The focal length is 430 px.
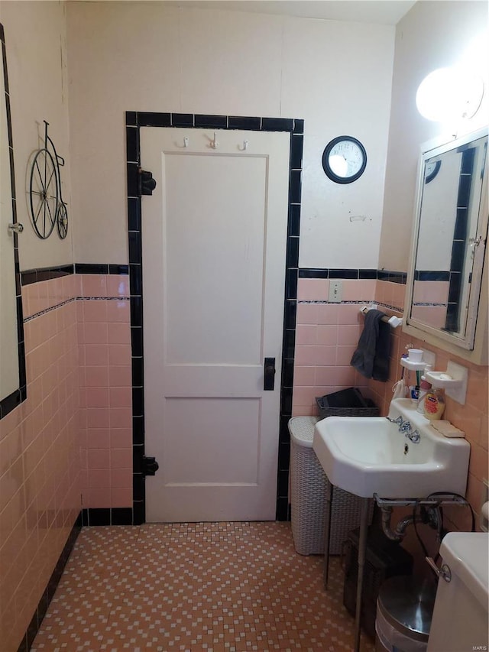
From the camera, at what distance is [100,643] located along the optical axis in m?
1.60

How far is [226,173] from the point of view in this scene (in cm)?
208

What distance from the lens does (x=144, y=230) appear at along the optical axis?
6.84 ft

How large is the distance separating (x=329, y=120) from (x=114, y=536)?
2.37m

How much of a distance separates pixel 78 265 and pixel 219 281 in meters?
0.70

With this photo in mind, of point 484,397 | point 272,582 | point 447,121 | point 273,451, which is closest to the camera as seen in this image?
point 484,397

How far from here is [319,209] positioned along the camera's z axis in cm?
214

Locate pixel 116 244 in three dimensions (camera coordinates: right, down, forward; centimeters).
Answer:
(-63, -40, 209)

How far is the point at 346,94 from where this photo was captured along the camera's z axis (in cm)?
207

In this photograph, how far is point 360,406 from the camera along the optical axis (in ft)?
7.22

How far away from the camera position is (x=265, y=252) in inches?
84.4

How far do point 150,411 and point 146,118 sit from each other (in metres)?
1.44

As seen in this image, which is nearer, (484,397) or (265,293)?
(484,397)

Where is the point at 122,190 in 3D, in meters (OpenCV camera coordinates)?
(-0.59, -0.65, 2.06)

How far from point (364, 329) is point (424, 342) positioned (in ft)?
1.37

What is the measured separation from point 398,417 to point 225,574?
108 cm

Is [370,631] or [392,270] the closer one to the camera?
[370,631]

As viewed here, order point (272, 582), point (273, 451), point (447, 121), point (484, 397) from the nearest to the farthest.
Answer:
point (484, 397) → point (447, 121) → point (272, 582) → point (273, 451)

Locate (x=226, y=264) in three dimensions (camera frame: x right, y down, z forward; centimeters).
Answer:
(-9, -31, 215)

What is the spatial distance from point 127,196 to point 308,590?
1998mm

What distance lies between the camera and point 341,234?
217 cm

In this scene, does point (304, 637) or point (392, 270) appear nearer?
point (304, 637)

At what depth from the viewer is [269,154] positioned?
207 centimetres
